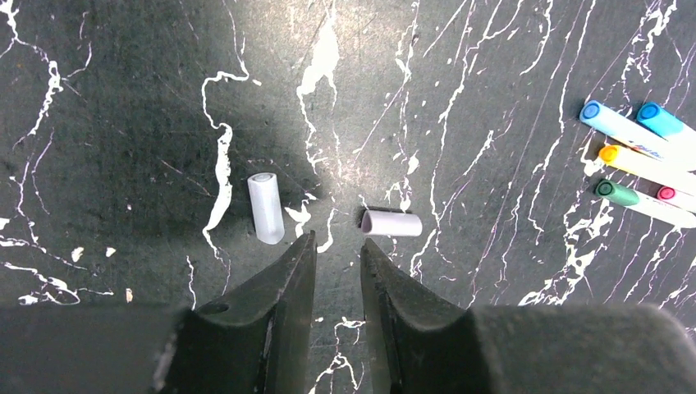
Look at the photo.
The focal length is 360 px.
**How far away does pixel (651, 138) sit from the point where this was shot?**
21.8 cm.

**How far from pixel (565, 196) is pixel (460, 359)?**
22.5 cm

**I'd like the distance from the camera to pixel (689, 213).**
About 27.1 cm.

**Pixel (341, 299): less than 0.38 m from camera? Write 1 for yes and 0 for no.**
1

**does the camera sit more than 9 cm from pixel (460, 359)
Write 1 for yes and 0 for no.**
0

